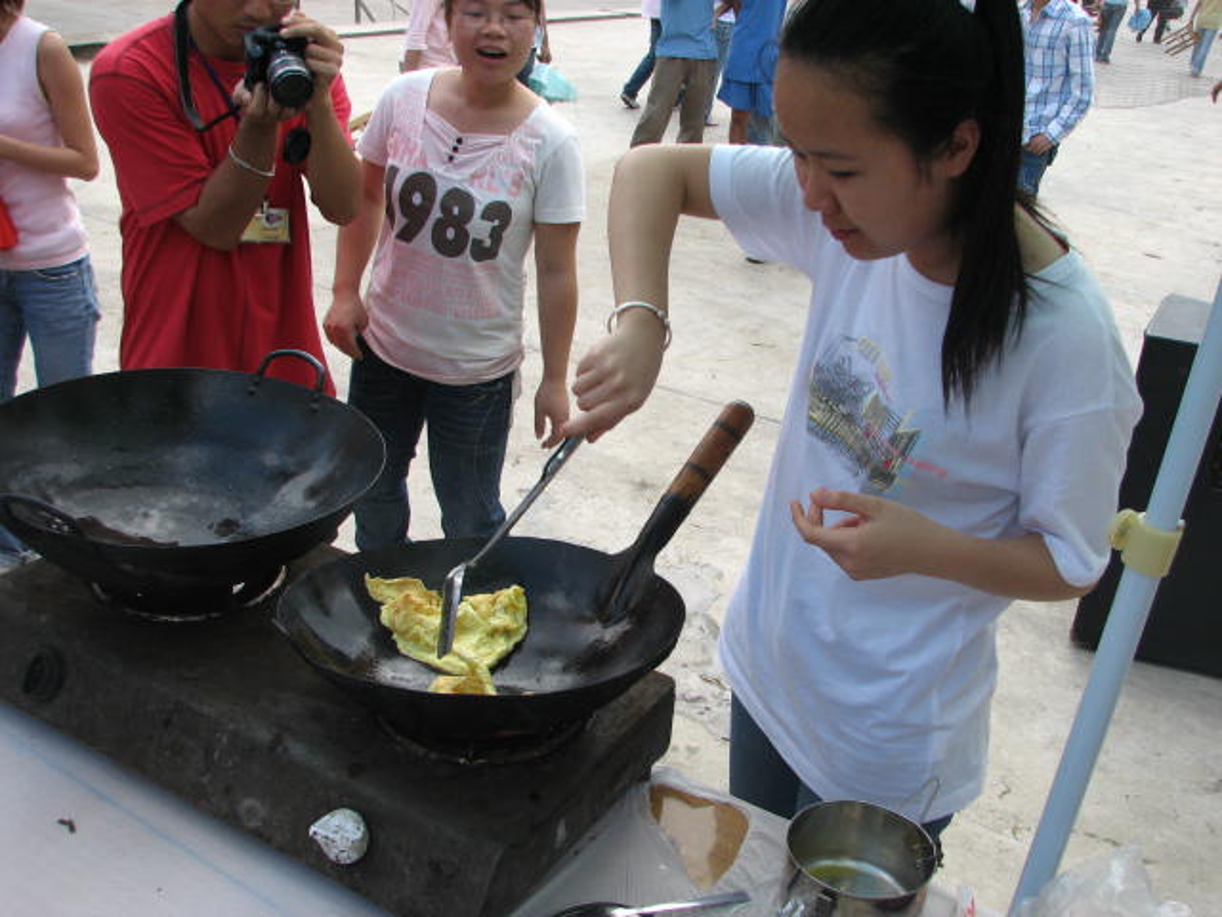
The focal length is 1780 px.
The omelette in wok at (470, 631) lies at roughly 1.64 meters from the camera.
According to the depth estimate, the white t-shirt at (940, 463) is 1.51 meters from the camera.
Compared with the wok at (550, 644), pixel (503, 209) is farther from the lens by 0.61 meters.
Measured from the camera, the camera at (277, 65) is 1.94 meters away.
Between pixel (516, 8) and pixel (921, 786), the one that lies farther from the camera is pixel (516, 8).
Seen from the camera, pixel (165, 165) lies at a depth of 2.04 meters.
